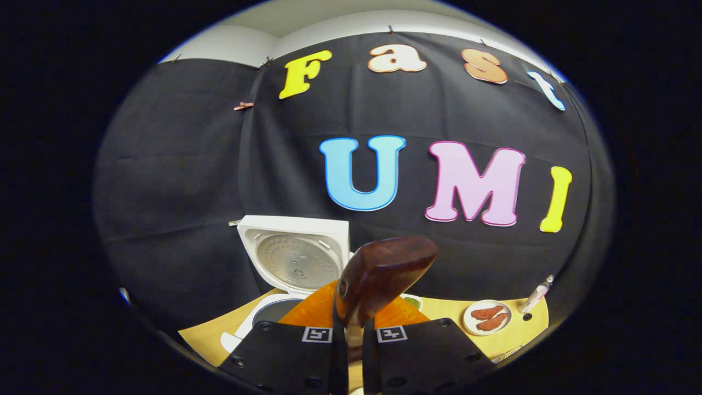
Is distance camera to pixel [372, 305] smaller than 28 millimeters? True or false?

false

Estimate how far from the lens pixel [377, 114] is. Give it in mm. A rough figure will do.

555

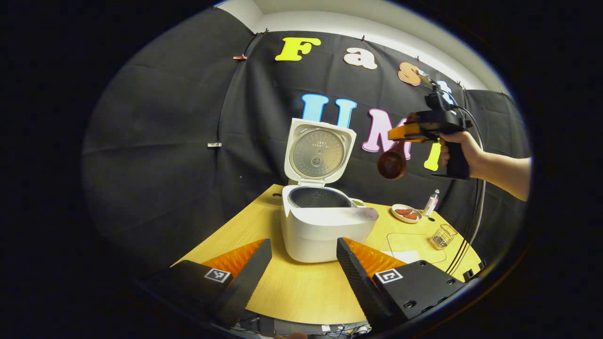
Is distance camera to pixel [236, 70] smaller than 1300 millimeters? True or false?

true

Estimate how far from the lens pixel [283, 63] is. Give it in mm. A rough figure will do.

726

